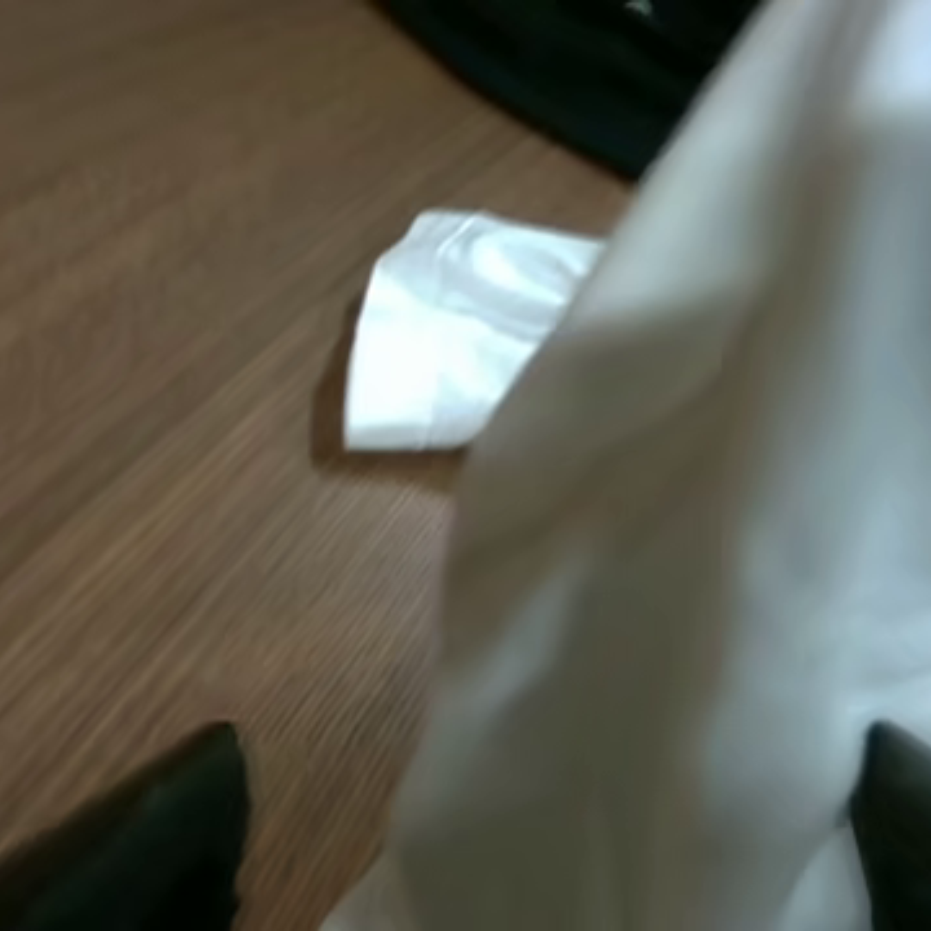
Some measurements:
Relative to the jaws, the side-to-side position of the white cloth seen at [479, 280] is 3 centimeters left.
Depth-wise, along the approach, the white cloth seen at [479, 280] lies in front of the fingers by 25 centimeters.
